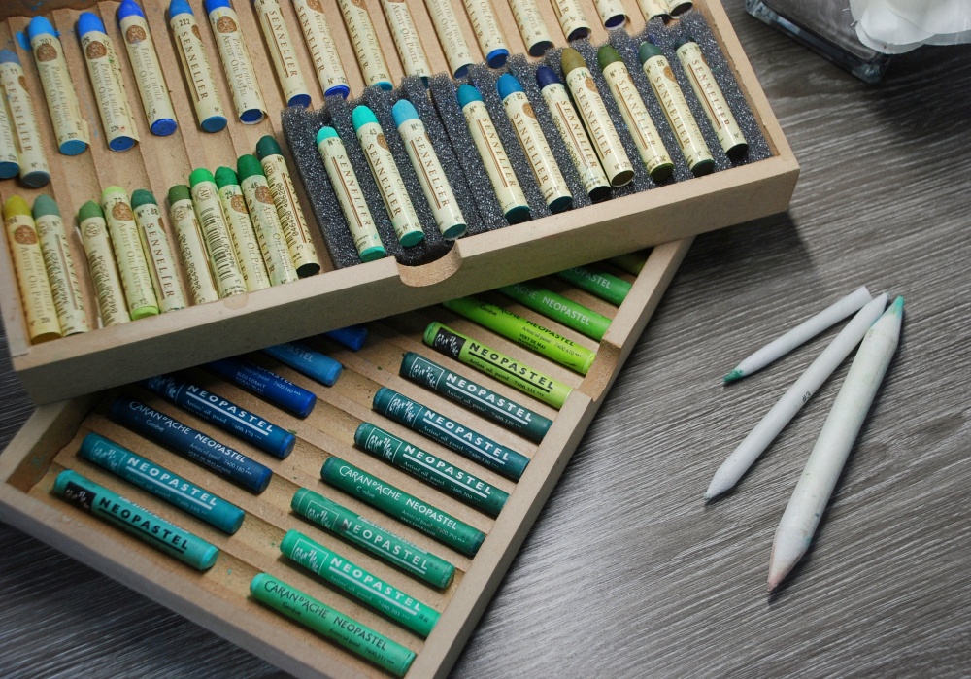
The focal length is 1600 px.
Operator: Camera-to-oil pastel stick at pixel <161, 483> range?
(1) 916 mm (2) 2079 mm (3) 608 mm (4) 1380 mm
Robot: 3
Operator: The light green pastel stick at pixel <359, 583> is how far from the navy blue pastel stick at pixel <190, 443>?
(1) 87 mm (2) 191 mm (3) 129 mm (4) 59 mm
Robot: 1
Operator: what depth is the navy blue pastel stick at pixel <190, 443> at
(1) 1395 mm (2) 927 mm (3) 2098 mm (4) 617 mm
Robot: 4
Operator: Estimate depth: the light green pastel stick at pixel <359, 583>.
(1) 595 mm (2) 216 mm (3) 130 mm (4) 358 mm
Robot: 1
